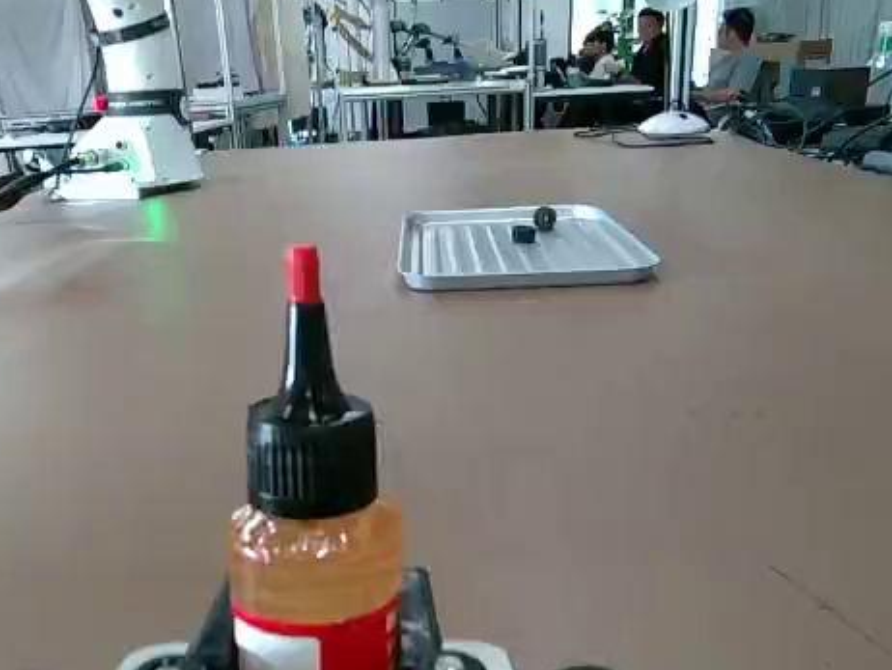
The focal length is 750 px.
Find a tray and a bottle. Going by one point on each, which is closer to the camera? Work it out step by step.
Tray: pixel (462, 248), depth: about 66.5 cm
Bottle: pixel (317, 545), depth: about 11.5 cm
Compare the depths: 11.5 < 66.5
Closer to the camera: bottle
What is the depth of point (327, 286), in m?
0.592
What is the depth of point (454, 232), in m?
0.728
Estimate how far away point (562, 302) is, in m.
0.519
